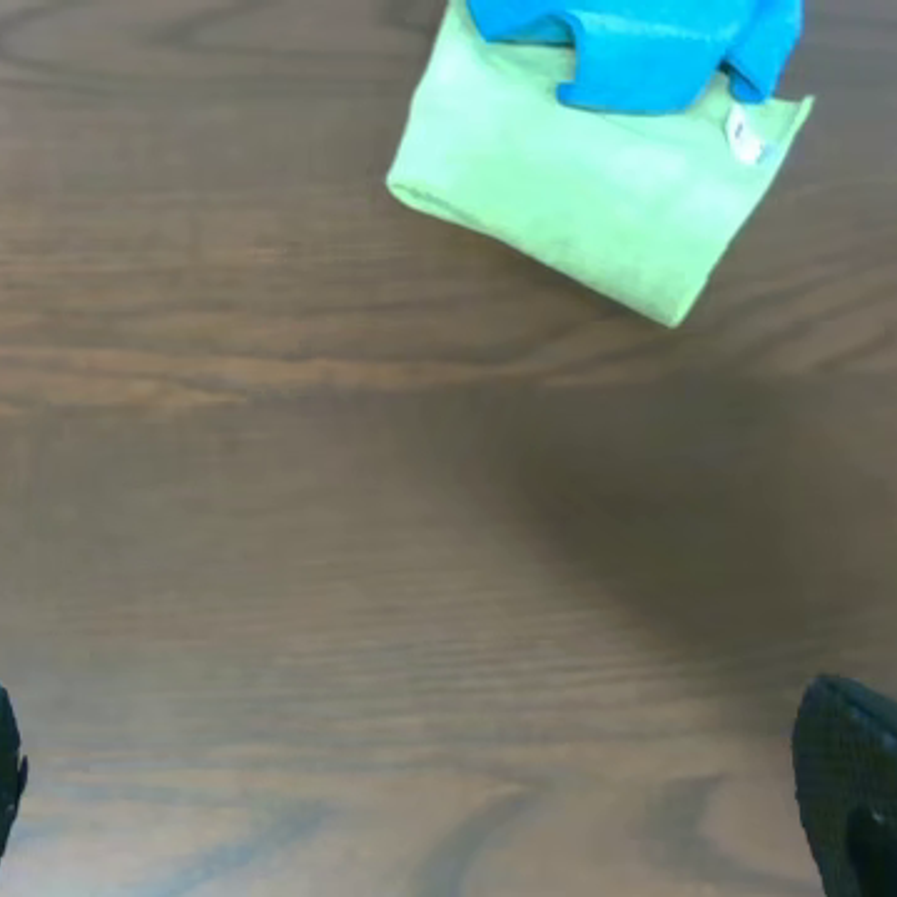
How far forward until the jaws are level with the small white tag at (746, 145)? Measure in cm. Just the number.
40.4

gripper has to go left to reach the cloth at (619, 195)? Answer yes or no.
no

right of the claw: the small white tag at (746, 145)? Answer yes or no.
yes

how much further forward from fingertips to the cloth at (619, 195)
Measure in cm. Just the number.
36.3

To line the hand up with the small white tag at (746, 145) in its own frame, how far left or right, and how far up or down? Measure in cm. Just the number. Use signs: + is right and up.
(19.3, 3.7)

